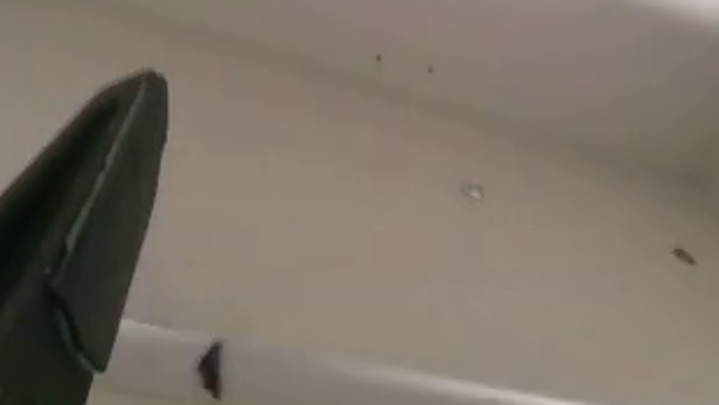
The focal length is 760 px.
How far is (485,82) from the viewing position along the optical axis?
274mm

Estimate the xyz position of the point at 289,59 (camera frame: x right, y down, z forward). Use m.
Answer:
(-0.023, -0.049, 0.260)

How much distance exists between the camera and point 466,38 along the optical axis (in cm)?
26.5

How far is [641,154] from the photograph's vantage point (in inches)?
11.57

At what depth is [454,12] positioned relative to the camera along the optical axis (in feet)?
0.853

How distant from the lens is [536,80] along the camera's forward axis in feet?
0.908

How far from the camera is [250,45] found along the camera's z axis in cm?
25.7

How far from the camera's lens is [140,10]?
24.8 centimetres

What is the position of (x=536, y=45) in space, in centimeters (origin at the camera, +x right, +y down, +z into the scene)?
(6.5, -5.7, 27.0)

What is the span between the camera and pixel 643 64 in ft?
0.910

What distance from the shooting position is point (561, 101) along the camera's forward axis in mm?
282
